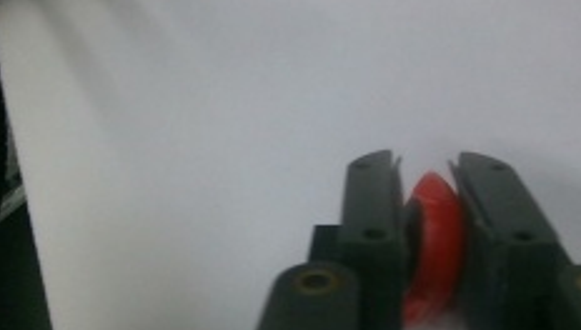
Can you tell me which is farther away, the point at column 149, row 311 or the point at column 224, row 18? Tell me briefly.
Answer: Probably the point at column 224, row 18.
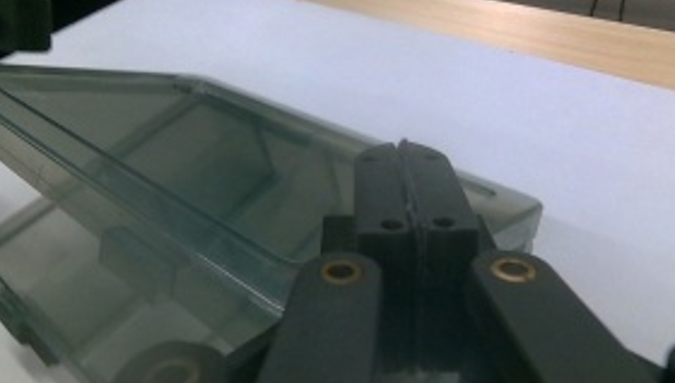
Can you tell me which is farther away, the point at column 623, row 295 or the point at column 326, row 83? Tell me briefly.
Answer: Probably the point at column 326, row 83.
